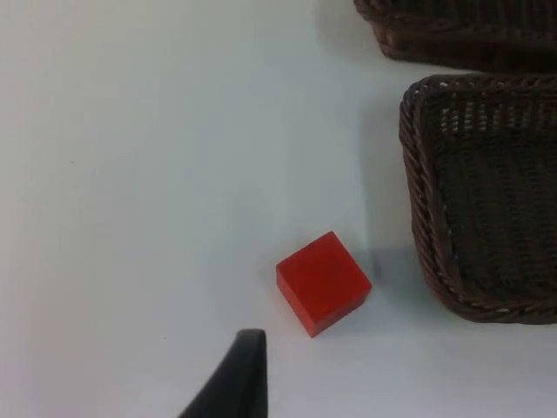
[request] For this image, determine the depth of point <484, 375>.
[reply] 38.7 cm
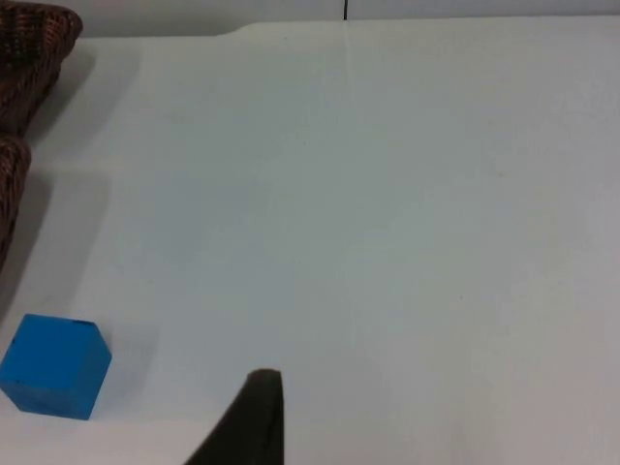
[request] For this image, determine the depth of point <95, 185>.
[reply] 54.3 cm
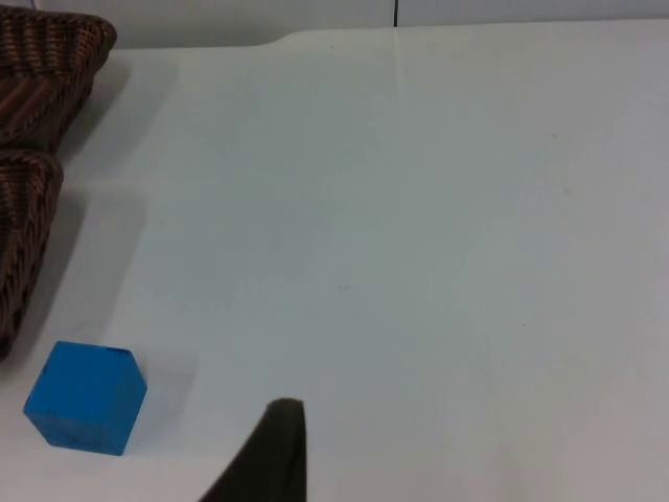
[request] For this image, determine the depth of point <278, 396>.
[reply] 43.1 cm
